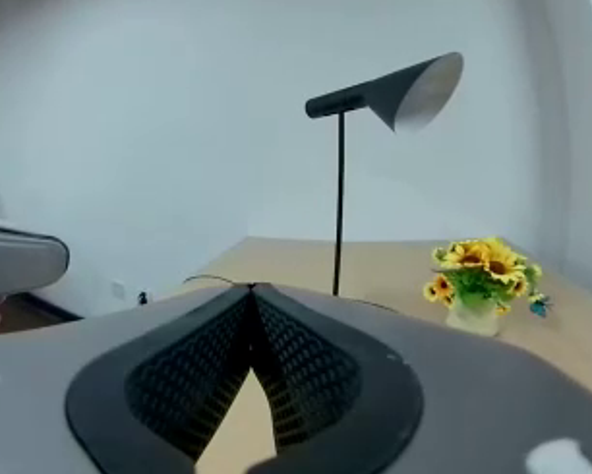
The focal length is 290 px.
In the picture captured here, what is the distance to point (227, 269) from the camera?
0.862 metres

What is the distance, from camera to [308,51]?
0.951m

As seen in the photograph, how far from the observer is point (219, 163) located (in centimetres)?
114.9

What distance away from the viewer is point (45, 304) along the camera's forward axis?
171.5 centimetres

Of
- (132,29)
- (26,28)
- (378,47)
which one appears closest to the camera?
(378,47)

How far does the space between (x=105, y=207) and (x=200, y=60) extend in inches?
36.28

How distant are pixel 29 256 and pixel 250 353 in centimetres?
10.7

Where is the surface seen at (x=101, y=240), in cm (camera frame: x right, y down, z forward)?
(-104.2, 7.6, 141.2)

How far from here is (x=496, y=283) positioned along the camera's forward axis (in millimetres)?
462

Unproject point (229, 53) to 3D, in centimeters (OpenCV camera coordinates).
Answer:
(-26.3, -74.1, 100.4)

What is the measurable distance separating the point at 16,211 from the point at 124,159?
1246 mm

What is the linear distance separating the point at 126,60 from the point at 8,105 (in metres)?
1.279

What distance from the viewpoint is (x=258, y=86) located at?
1.026 m

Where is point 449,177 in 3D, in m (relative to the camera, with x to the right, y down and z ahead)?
(0.552, -0.186, 0.992)

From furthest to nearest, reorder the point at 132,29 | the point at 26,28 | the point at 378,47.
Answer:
the point at 26,28 → the point at 132,29 → the point at 378,47

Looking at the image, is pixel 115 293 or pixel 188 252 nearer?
pixel 188 252

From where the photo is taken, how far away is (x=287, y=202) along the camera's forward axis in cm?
113.5

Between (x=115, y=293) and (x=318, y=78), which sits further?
(x=115, y=293)

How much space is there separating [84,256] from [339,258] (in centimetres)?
156.5

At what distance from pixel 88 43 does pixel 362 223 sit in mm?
1692

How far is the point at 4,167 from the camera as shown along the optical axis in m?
1.511

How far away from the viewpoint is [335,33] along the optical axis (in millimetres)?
913

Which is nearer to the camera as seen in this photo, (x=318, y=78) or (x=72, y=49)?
(x=318, y=78)
